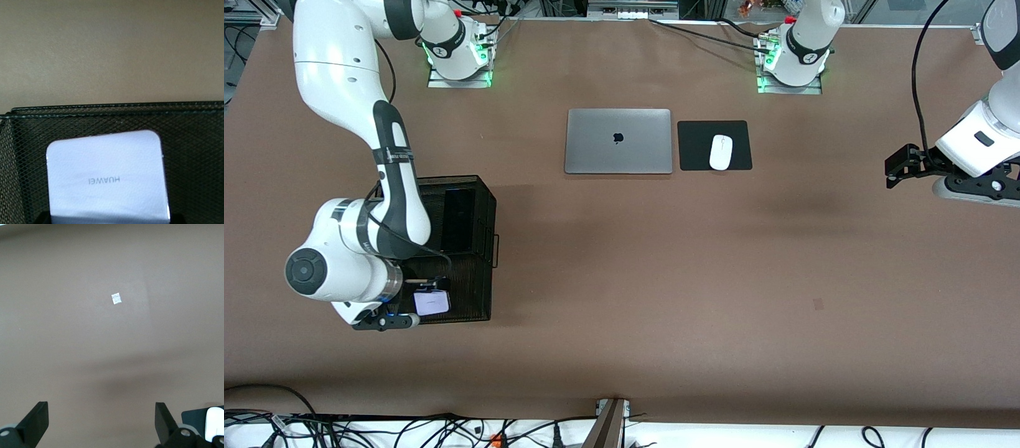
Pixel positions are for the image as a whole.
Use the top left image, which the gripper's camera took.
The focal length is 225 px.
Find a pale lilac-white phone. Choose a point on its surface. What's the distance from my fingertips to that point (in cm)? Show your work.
Where the fingertips would meet: at (114, 220), depth ≈ 16.4 cm
Pale lilac-white phone: at (108, 196), depth ≈ 15.4 cm
Ahead = object depth − fingertip depth = 15.4 − 16.4 = -1.0 cm
Right of the fingertips ≈ -0.4 cm
Down from the fingertips ≈ -2.0 cm
Total distance = √(ahead² + right² + down²) = √((-1.0)² + (-0.4)² + (-2.0)²) = 2.3 cm
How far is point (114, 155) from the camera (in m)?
0.16
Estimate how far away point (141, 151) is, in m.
0.16
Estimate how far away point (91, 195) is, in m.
0.15
